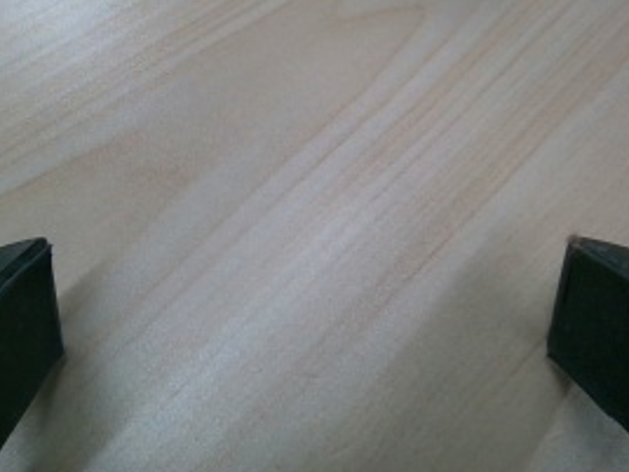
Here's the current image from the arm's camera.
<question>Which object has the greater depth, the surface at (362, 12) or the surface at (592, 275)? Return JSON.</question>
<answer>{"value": "surface at (362, 12)"}</answer>
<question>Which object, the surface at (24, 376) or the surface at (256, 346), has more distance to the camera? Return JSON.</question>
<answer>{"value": "surface at (256, 346)"}</answer>
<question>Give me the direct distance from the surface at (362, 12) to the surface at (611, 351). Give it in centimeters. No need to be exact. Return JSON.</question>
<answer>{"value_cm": 10}</answer>
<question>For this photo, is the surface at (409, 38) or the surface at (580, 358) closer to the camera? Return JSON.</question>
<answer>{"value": "surface at (580, 358)"}</answer>
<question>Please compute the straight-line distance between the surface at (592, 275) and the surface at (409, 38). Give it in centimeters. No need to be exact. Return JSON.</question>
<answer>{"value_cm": 8}</answer>
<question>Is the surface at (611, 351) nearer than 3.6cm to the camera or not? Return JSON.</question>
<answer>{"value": false}</answer>
